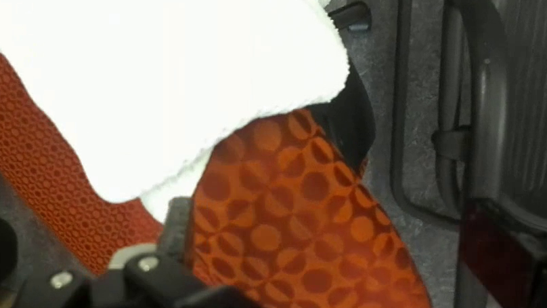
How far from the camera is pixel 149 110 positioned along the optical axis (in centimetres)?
20.2

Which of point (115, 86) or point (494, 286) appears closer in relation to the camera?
point (494, 286)

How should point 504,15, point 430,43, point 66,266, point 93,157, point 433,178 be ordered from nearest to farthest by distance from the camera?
point 93,157, point 504,15, point 430,43, point 433,178, point 66,266

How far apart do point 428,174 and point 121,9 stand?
3.483 feet

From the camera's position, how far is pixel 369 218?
216 millimetres

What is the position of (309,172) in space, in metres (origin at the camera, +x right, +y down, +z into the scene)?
(0.014, 0.008, 0.206)

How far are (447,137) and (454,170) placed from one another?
0.189 feet

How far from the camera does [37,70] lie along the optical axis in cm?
21.1

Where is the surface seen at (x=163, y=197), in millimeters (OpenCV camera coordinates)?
(-46, 18, 204)

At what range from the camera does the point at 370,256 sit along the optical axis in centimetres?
21.3

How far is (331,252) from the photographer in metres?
0.209

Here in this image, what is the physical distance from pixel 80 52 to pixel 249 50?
0.073m

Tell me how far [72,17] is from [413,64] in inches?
38.85

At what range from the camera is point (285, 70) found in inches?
8.13

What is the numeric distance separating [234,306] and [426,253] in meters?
1.216

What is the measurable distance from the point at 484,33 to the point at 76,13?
1.279 ft

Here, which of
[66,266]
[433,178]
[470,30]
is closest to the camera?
[470,30]

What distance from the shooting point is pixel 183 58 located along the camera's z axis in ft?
0.675

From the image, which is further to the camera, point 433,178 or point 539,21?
point 433,178

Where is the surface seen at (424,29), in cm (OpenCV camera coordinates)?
(31.7, -26.3, 107.9)

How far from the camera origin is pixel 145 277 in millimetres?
108

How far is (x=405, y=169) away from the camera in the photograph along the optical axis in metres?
1.183
